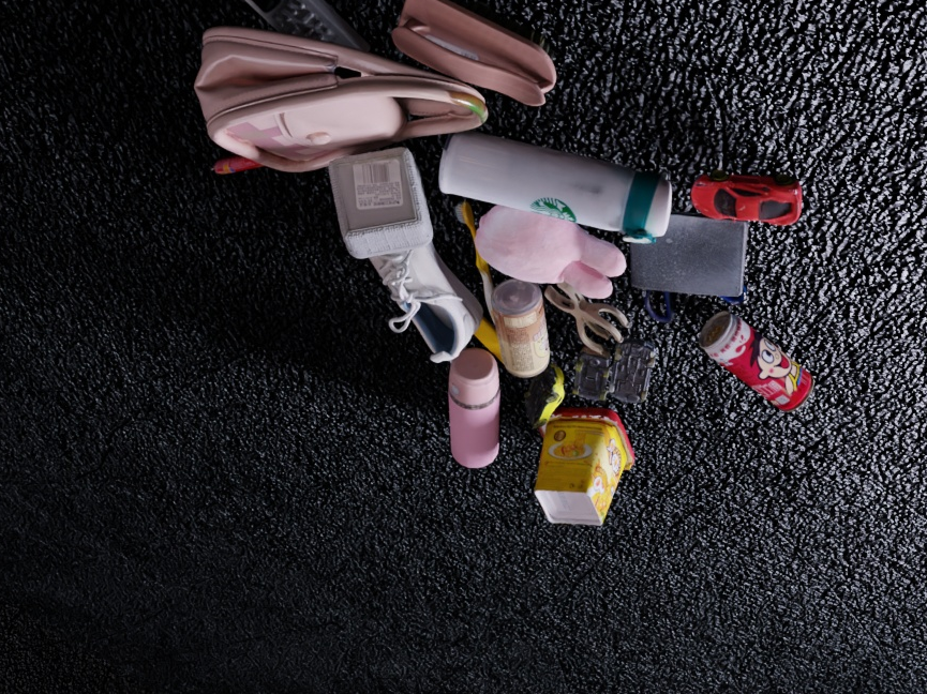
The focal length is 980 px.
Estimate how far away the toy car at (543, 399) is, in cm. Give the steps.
Edges: (562, 370), (527, 418)
True size ≈ 7.5 cm
Apparent size = √((562 − 527)² + (418 − 370)²) = 59 px
Depth = focal length × true size / apparent size = 980 × 7.5 / 59 = 124.6 cm
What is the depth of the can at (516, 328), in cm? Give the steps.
Edges: (511, 278), (530, 378)
True size ≈ 11.7 cm
Apparent size = √((530 − 511)² + (378 − 278)²) = 102 px
Depth = focal length × true size / apparent size = 980 × 11.7 / 102 = 112.4 cm
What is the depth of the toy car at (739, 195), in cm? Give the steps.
Edges: (690, 195), (802, 204)
True size ≈ 10.8 cm
Apparent size = √((802 − 690)² + (204 − 195)²) = 112 px
Depth = focal length × true size / apparent size = 980 × 10.8 / 112 = 94.5 cm
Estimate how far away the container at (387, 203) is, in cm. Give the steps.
Edges: (370, 152), (391, 253)
True size ≈ 10.2 cm
Apparent size = √((391 − 370)² + (253 − 152)²) = 103 px
Depth = focal length × true size / apparent size = 980 × 10.2 / 103 = 97.0 cm
